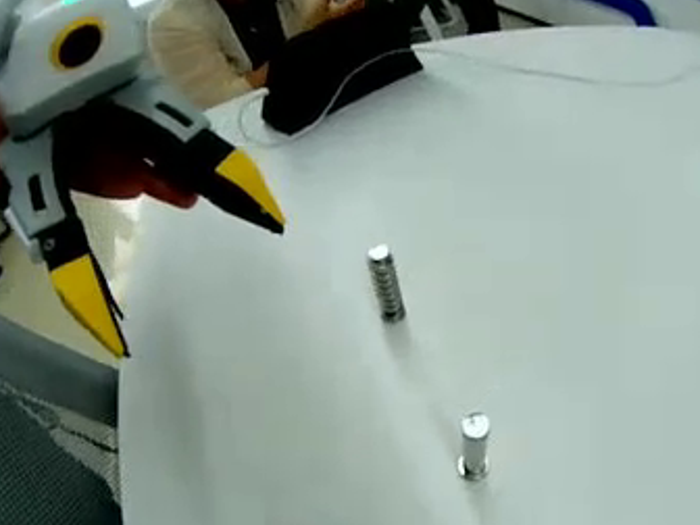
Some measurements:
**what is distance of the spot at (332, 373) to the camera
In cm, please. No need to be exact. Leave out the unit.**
27

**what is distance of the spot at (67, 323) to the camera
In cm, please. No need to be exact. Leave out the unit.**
165

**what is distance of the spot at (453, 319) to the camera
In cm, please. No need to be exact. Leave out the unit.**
27

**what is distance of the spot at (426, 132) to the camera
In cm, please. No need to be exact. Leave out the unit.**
45

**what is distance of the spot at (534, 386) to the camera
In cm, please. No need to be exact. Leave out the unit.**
23

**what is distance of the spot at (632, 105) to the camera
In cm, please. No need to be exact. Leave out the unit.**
44

